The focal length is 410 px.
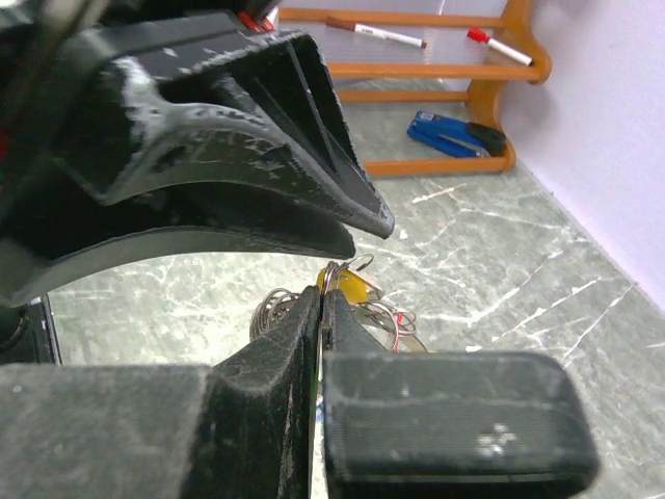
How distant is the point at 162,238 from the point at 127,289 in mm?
424

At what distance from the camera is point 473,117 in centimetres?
73.7

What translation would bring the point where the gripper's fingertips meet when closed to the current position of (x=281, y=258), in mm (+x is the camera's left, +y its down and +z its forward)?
(74, -2, 381)

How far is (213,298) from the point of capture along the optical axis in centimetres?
48.7

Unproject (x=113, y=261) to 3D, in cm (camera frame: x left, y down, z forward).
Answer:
(5.9, 0.4, 10.6)

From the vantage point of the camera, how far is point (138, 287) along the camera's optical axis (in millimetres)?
482

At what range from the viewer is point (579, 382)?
0.495 meters

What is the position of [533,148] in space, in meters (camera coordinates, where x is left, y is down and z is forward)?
(-0.328, -0.167, 0.689)

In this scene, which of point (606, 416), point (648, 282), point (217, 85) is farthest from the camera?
point (648, 282)

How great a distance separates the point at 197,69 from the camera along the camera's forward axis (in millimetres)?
76

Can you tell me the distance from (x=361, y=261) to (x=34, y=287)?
46.5 cm

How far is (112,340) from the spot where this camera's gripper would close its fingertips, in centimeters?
39.4

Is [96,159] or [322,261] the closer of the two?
[96,159]

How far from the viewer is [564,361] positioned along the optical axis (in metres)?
0.507

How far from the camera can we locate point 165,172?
7.8cm

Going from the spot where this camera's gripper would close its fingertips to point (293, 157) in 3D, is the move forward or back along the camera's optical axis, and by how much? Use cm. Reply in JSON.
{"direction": "back", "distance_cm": 4.5}

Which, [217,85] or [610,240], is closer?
[217,85]

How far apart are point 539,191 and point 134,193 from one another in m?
0.700

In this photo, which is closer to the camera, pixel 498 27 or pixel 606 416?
pixel 606 416

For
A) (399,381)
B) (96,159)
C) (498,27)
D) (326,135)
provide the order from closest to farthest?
(399,381) → (96,159) → (326,135) → (498,27)

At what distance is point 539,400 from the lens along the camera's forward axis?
32 millimetres

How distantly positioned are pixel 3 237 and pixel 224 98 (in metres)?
0.053

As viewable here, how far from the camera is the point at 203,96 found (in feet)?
0.284

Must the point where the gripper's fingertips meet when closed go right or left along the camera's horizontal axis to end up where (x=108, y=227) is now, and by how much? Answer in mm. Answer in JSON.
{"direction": "left", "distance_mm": 51}

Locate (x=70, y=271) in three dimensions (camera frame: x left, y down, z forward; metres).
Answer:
(0.063, 0.006, 0.094)

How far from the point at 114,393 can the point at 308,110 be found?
0.113 metres

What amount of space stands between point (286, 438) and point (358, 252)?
498mm
